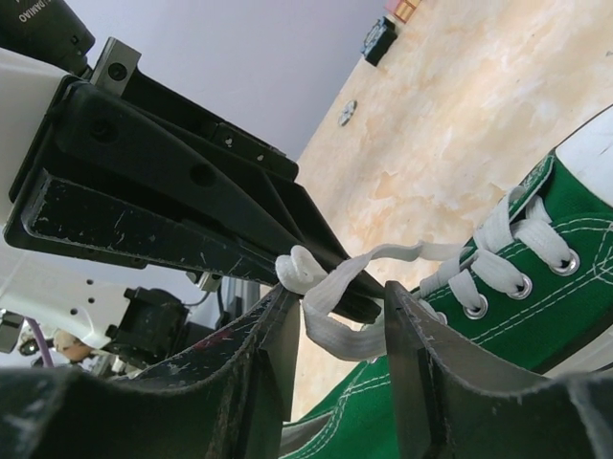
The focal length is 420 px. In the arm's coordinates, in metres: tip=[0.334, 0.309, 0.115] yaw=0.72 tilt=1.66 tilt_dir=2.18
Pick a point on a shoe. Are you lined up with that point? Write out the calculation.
Shoe: pixel (608, 255)
Going straight down, the gripper lands at: (339, 289)
Gap right in the image ≈ 0.069 m
Gap up in the image ≈ -0.003 m
Image right, in the arm's axes = (cos(yaw), sin(yaw)) = (cos(0.72), sin(0.72)) = (0.752, 0.659)
Image up, in the arm's axes = (-sin(yaw), cos(yaw)) = (-0.659, 0.752)
Move = gap right × image right + gap up × image up = 0.069 × (0.752, 0.659) + (-0.003) × (-0.659, 0.752) = (0.054, 0.043) m
Target = tip + move = (0.334, 0.309) + (0.054, 0.043) = (0.388, 0.352) m
Length of the move = √(0.054² + 0.043²) = 0.069 m
Lined up (within 0.02 m)? 0.069 ≥ 0.02, so no
